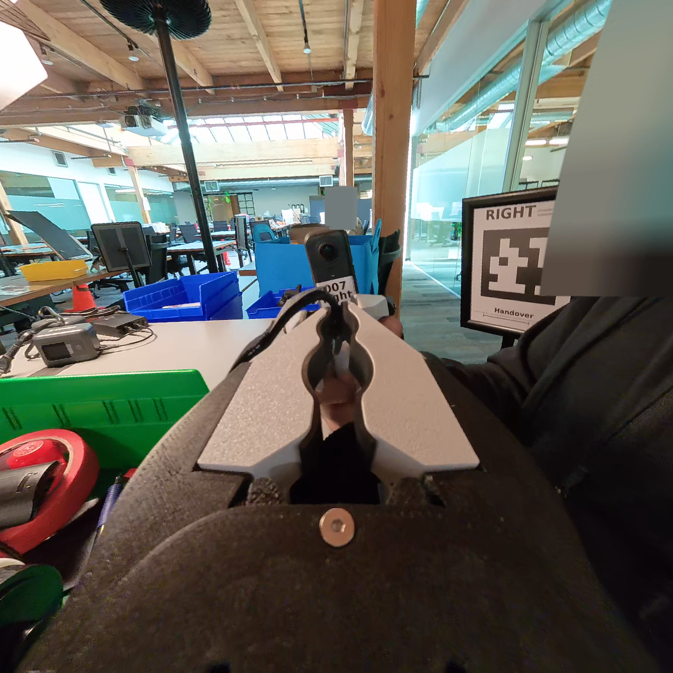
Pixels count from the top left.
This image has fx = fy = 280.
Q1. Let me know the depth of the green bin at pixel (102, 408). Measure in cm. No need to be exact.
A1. 27

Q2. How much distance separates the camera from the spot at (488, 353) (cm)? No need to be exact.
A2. 228

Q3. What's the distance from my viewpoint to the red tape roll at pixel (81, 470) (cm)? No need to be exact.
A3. 24

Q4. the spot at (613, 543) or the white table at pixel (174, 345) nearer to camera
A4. spot at (613, 543)

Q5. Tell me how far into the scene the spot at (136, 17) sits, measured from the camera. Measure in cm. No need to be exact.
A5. 116

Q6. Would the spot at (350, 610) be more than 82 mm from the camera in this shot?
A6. nope

